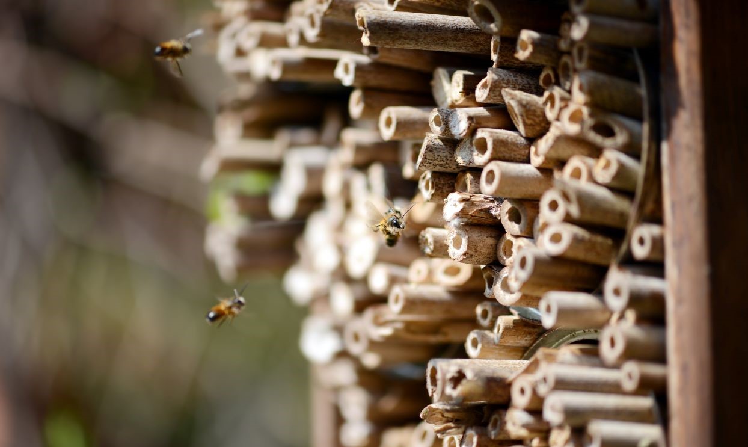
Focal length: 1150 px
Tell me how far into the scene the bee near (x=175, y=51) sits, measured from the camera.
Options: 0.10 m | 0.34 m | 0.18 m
0.34 m
